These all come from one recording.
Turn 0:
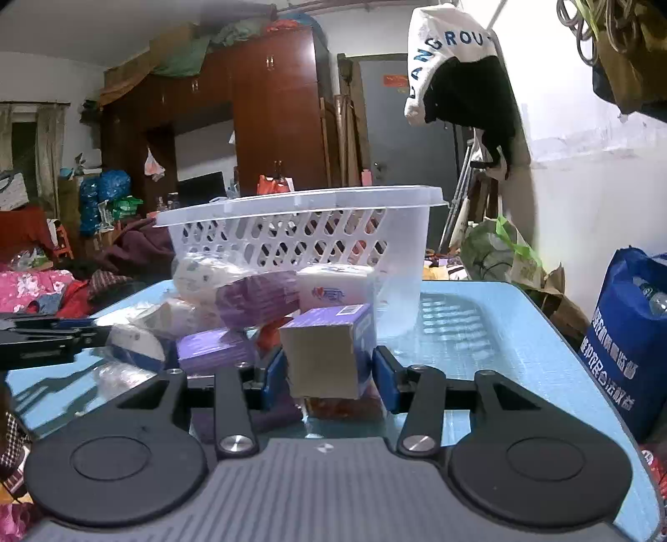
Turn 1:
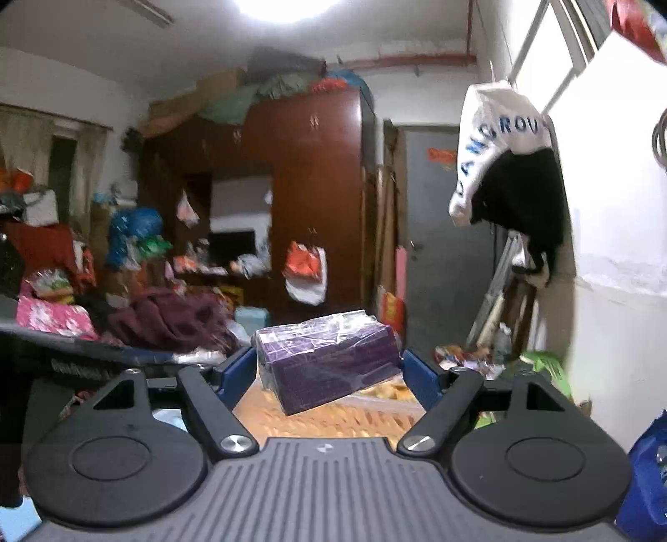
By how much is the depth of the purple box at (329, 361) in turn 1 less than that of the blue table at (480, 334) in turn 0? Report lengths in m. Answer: 0.146
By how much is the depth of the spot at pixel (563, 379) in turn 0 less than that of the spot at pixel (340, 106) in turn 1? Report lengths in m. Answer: 2.152
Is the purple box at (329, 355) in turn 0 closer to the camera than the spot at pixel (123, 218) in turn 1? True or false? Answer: true
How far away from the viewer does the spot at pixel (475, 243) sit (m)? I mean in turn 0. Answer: 0.877
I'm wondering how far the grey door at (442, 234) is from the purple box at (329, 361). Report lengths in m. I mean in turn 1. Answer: 2.605
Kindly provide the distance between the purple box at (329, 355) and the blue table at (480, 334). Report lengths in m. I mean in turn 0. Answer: 0.205
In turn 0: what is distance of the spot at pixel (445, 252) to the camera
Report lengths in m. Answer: 1.841
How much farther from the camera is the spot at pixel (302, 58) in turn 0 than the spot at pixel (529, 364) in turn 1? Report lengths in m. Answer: 1.500
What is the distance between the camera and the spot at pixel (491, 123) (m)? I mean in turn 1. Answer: 0.981
